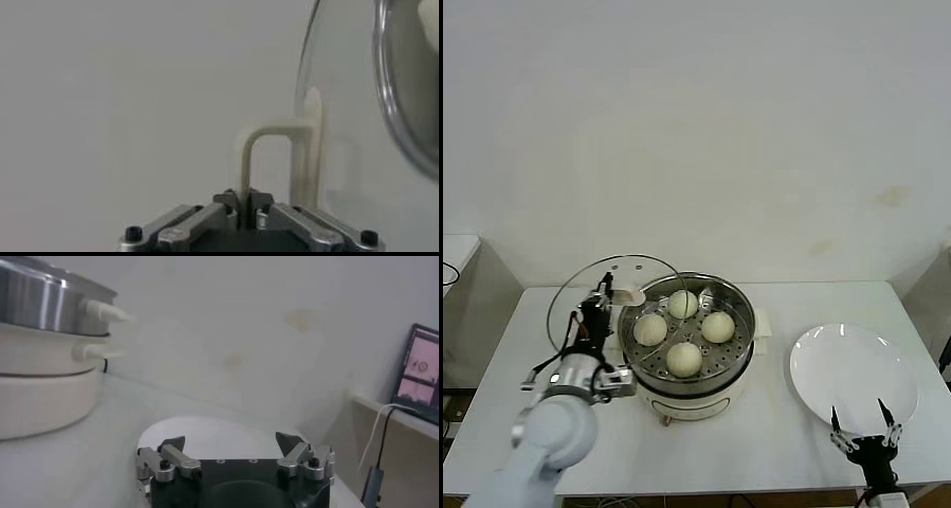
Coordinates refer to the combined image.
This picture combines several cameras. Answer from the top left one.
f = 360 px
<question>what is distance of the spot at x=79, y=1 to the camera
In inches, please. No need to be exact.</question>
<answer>22 in</answer>
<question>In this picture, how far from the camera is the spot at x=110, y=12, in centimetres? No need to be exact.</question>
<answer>55 cm</answer>
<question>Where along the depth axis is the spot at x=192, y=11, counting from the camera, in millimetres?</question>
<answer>552 mm</answer>
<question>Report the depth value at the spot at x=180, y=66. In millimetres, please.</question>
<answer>566 mm</answer>
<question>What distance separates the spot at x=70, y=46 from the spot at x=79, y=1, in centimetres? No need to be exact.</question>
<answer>7 cm</answer>
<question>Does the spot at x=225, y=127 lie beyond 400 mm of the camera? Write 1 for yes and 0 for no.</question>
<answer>1</answer>
